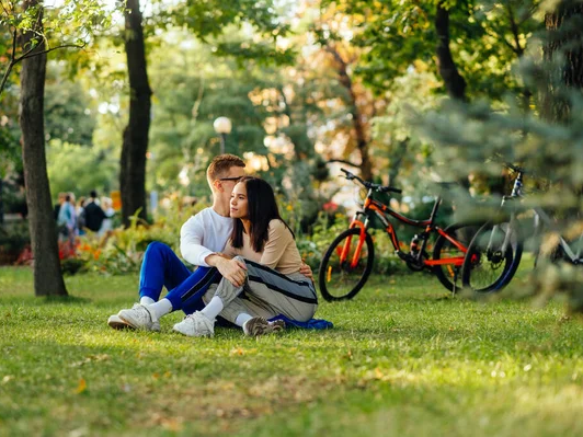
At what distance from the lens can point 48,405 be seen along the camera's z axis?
4413 millimetres

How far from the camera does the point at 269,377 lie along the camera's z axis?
5078 mm

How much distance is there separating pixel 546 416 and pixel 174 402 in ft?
5.54

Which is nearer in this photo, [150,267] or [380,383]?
[380,383]

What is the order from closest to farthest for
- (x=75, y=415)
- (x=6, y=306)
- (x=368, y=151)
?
(x=75, y=415), (x=6, y=306), (x=368, y=151)

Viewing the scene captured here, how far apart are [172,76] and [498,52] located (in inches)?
1214

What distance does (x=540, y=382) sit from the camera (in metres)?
4.78

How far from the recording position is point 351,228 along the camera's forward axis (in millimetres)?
10792

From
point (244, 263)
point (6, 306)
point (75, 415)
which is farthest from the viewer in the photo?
point (6, 306)

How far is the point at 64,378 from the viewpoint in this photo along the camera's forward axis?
16.8 feet

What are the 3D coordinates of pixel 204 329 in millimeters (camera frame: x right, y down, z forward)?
(-631, 801, 6950)

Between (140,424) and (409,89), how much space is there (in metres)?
26.3

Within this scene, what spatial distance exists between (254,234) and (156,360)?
6.19 feet

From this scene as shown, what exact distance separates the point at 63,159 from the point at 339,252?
49.8 meters

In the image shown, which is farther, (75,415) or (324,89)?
(324,89)

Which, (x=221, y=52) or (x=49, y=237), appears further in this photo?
(x=221, y=52)

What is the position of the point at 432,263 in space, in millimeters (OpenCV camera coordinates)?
(1572, 502, 10726)

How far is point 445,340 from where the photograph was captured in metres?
6.64

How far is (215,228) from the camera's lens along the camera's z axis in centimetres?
767

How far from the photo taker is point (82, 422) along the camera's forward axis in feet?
13.4

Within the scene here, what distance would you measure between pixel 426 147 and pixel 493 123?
56.9 feet

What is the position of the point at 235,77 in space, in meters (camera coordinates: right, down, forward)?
(-2.87, -7.18, 48.74)

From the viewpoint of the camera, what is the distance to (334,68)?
44510 millimetres
